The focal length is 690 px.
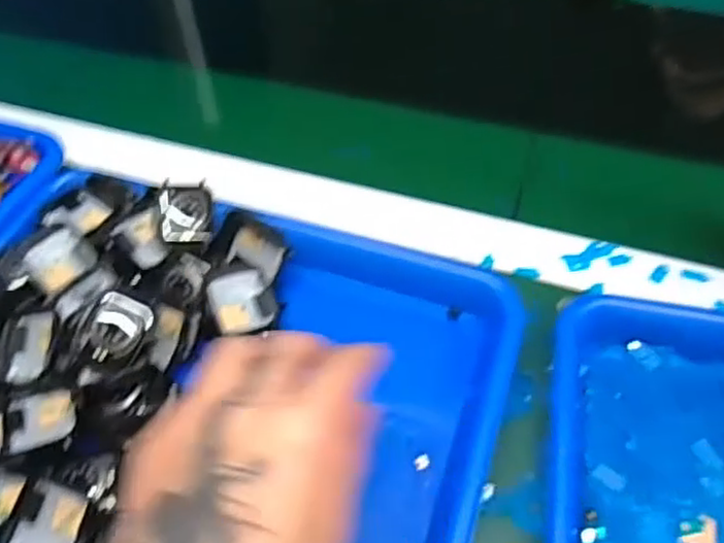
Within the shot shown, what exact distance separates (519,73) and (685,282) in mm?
342

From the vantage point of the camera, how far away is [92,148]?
0.51 m

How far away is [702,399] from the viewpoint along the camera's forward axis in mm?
383

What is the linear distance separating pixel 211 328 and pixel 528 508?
193 millimetres

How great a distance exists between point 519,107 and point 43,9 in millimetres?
539

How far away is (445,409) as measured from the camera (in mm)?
388

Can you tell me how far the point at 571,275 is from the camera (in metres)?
0.44

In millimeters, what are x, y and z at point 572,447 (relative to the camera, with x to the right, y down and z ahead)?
(105, 86, 359)

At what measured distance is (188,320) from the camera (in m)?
0.40

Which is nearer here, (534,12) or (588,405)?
(588,405)

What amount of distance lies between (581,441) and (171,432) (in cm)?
21.0

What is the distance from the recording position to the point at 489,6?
0.71 metres

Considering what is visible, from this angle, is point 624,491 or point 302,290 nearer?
point 624,491

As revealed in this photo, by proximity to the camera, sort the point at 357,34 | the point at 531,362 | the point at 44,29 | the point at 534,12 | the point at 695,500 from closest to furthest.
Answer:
the point at 695,500, the point at 531,362, the point at 534,12, the point at 44,29, the point at 357,34

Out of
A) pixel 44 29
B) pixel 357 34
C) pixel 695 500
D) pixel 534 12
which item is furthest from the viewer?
pixel 357 34

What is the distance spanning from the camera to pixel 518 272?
17.39 inches

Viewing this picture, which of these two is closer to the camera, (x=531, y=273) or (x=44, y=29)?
(x=531, y=273)

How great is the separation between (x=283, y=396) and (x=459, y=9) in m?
0.60

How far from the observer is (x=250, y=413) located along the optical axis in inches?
10.16

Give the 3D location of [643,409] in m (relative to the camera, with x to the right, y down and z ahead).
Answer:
(0.150, 0.072, 0.383)

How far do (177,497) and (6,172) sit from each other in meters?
0.34

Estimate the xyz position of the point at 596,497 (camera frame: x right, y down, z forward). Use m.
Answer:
(0.114, 0.108, 0.355)

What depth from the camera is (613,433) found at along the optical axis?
1.229 feet
